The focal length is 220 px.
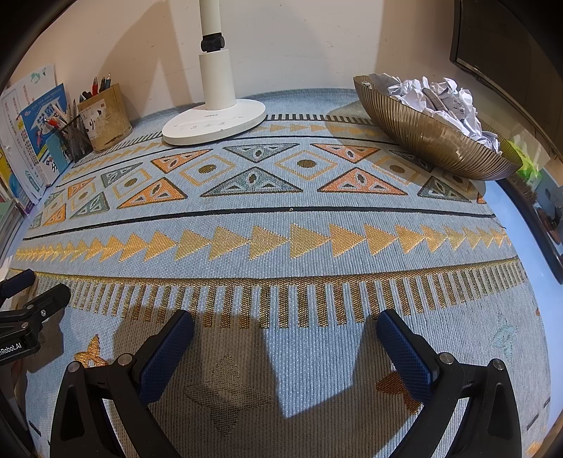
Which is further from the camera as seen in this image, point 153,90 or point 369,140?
point 153,90

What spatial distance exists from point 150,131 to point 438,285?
458 millimetres

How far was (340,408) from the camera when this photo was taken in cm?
8.7

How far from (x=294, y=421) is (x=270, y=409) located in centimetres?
1.4

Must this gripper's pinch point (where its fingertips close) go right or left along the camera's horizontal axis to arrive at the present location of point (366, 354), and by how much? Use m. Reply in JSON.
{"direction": "right", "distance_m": 0.045}

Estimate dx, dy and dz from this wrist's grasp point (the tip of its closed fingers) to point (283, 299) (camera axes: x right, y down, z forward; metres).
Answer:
(-0.001, -0.005, -0.003)

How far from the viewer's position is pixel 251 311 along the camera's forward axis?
12.2 cm

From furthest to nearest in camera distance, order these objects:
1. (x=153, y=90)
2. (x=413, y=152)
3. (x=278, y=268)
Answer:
(x=153, y=90) > (x=413, y=152) > (x=278, y=268)

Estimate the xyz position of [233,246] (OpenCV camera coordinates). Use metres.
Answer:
(-0.035, 0.001, 0.149)

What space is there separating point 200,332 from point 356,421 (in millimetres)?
101

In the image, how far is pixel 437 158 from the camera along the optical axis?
0.192m

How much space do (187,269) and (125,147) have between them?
307 mm

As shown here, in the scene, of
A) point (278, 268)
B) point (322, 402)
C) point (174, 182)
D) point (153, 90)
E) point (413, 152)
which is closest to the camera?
point (322, 402)

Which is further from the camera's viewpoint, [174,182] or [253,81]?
[253,81]

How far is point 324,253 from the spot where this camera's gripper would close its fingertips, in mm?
44

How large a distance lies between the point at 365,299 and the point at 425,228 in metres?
0.095

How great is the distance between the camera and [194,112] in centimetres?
28.4

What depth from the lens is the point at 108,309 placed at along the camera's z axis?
0.377 feet

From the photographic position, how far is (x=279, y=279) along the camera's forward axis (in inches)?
5.28

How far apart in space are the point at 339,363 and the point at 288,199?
0.422ft

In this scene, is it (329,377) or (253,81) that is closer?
(329,377)

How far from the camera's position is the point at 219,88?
10.04 inches

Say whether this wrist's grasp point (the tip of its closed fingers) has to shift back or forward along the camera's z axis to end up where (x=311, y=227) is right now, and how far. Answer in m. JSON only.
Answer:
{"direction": "forward", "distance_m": 0.030}

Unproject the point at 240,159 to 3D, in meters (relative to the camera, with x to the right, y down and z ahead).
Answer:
(-0.047, -0.093, 0.217)

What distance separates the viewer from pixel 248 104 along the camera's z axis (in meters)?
0.286

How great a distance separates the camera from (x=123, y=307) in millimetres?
117

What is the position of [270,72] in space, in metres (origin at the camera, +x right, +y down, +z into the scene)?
(-0.024, -0.310, 0.299)
